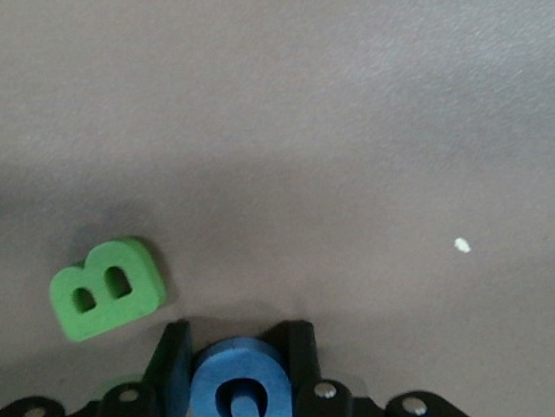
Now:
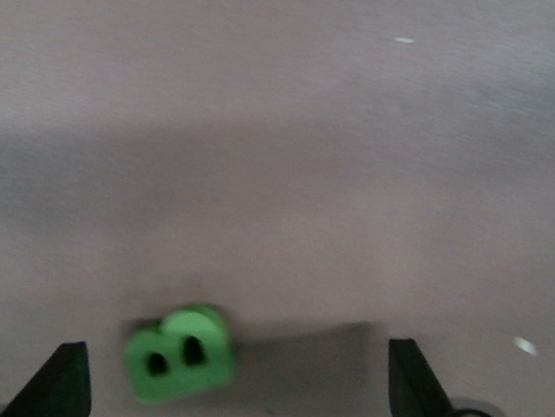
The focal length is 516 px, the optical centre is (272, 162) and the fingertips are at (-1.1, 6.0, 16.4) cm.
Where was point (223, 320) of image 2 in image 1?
[148, 250]
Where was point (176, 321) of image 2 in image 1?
[100, 252]
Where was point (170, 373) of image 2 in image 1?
[97, 307]
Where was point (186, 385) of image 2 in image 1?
[115, 317]
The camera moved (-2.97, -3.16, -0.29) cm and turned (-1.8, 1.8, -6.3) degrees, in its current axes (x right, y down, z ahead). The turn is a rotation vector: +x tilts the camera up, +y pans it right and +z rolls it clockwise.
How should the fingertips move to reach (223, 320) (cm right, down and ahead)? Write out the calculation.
In image 1: (148, 250)
Lens distortion: small
Without the rotation = (148, 250) rotated by (1.8, -1.8, 6.3) degrees = (123, 219)
Parallax in y = 219 - 320 = -101 px
Pixels from centre = 219 - 162 = 57 px
Depth = (focal length × move down - pixels from centre × move ahead) / parallax = (516 × (-3.16) - 57 × (-0.29)) / (-101) = (-1630.56 - (-16.53)) / (-101) = -1614.03 / (-101) = 16.0 cm
Right of the camera = (x - centre x) × depth / focal length = (223 - 272) × 16.0 / 516 = -1.5 cm
Down from the camera = (y - centre y) × depth / focal length = (320 - 162) × 16.0 / 516 = 4.9 cm
Offset = (right, down, depth) - fingertips = (-1.5, 4.9, 16.0) - (-1.1, 6.0, 16.4) = (-0.4, -1.1, -0.4) cm
Would closing now pinch that exact spot? maybe
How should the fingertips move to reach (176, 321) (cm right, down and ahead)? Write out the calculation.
In image 1: (100, 252)
Lens distortion: small
Without the rotation = (100, 252) rotated by (1.8, -1.8, 6.3) degrees = (75, 216)
Parallax in y = 216 - 321 = -105 px
Pixels from centre = 216 - 162 = 54 px
Depth = (focal length × move down - pixels from centre × move ahead) / parallax = (516 × (-3.16) - 54 × (-0.29)) / (-105) = (-1630.56 - (-15.66)) / (-105) = -1614.9 / (-105) = 15.4 cm
Right of the camera = (x - centre x) × depth / focal length = (176 - 272) × 15.4 / 516 = -2.9 cm
Down from the camera = (y - centre y) × depth / focal length = (321 - 162) × 15.4 / 516 = 4.7 cm
Offset = (right, down, depth) - fingertips = (-2.9, 4.7, 15.4) - (-1.1, 6.0, 16.4) = (-1.8, -1.3, -1.0) cm
Would closing now pinch that exact spot? maybe
